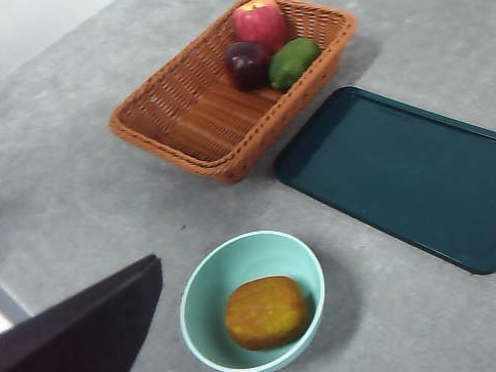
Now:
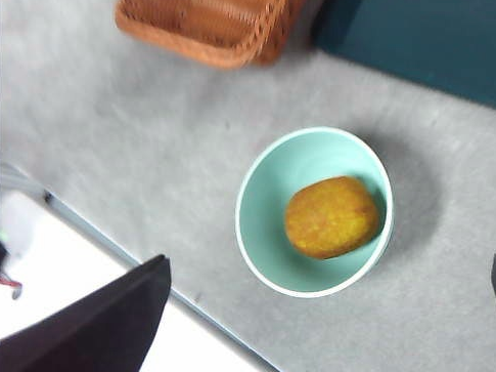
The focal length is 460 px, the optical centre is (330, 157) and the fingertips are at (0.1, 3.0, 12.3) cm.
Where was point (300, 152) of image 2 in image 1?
[250, 251]
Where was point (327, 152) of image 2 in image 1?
[274, 254]
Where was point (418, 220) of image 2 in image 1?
[339, 326]
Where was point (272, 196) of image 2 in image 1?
[217, 287]
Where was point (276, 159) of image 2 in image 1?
[228, 255]
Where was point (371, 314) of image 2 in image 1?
out of view
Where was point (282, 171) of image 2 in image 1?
[231, 266]
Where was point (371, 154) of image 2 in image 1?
[313, 258]
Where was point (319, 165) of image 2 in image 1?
[264, 266]
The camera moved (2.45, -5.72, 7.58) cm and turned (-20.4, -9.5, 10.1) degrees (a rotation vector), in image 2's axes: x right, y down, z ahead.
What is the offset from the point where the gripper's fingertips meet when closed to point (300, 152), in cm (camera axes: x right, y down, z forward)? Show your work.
Same point in image 1: (250, 251)
Lens distortion: small
Without the rotation = (250, 251) rotated by (20.4, 9.5, -10.1) degrees = (331, 91)
Shift in y = 91 − 152 = -61 px
Pixels from centre = 91 − 157 = -66 px
Depth = (focal length × move down − pixels from centre × move ahead) ÷ shift = (460 × (-5.72) − (-66) × 7.58) ÷ (-61) = (-2631.2 − (-500.28)) ÷ (-61) = -2130.92 ÷ (-61) = 34.9 cm
Right of the camera = (x − centre x) × depth ÷ focal length = (300 − 330) × 34.9 ÷ 460 = -2.3 cm
Down from the camera = (y − centre y) × depth ÷ focal length = (152 − 157) × 34.9 ÷ 460 = -0.4 cm
Offset = (right, down, depth) − fingertips = (-2.3, -0.4, 34.9) − (0.1, 3.0, 12.3) = (-2.4, -3.4, 22.6) cm
Would closing now pinch that exact spot? no
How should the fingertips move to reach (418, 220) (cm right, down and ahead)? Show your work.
Same point in image 1: (339, 326)
Lens distortion: small
Without the rotation = (339, 326) rotated by (20.4, 9.5, -10.1) degrees = (428, 147)
Shift in y = 147 − 220 = -73 px
Pixels from centre = 147 − 157 = -10 px
Depth = (focal length × move down − pixels from centre × move ahead) ÷ shift = (460 × (-5.72) − (-10) × 7.58) ÷ (-73) = (-2631.2 − (-75.8)) ÷ (-73) = -2555.4 ÷ (-73) = 35.0 cm
Right of the camera = (x − centre x) × depth ÷ focal length = (418 − 330) × 35.0 ÷ 460 = 6.7 cm
Down from the camera = (y − centre y) × depth ÷ focal length = (220 − 157) × 35.0 ÷ 460 = 4.8 cm
Offset = (right, down, depth) − fingertips = (6.7, 4.8, 35.0) − (0.1, 3.0, 12.3) = (6.6, 1.8, 22.7) cm
Would closing now pinch that exact spot? no
